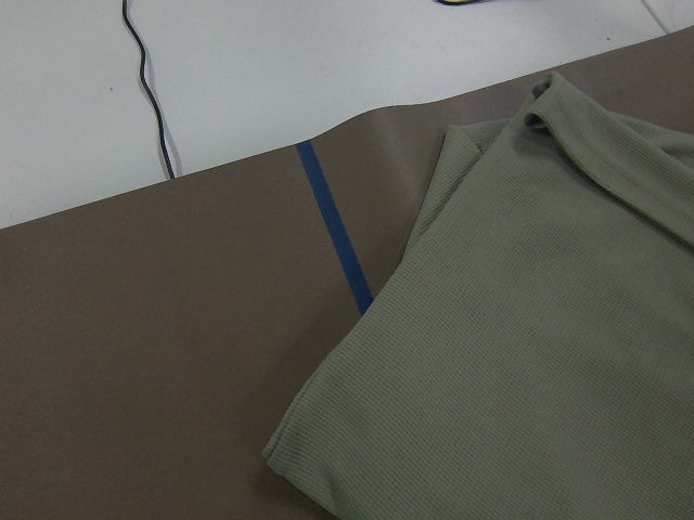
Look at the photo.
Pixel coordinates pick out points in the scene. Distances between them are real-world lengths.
Q: How far apart, point to point, are the point at x=13, y=61 and the point at x=683, y=452?
A: The point at x=683, y=452 lies at a distance from the point at x=13, y=61 of about 61.5 cm.
Q: So how far is the point at x=235, y=407 from the point at x=323, y=70?
A: From the point at x=235, y=407 to the point at x=323, y=70 it is 34.0 cm.
Q: Compare the depth of the point at x=323, y=70 and the point at x=235, y=407; which is closer to the camera?
A: From the camera's viewpoint, the closer of the point at x=323, y=70 and the point at x=235, y=407 is the point at x=235, y=407.
